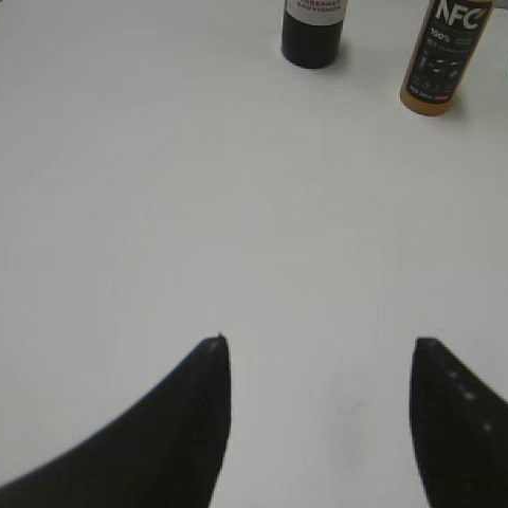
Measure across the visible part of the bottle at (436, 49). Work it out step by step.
Physical size ≈ 5.0 cm
Edge pixels: (416, 43), (468, 60)
Apparent size = sqrt((468 - 416)^2 + (60 - 43)^2) = 55 px
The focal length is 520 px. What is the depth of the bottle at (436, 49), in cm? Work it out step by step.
Depth = focal length * physical size / apparent size = 520 * 5.0 / 55 = 47.3 cm
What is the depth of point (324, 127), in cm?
49.4
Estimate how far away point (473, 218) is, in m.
0.440
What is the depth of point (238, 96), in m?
0.510
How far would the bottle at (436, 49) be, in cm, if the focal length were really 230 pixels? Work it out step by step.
Depth = focal length * physical size / apparent size = 230 * 5.0 / 55 = 20.9 cm
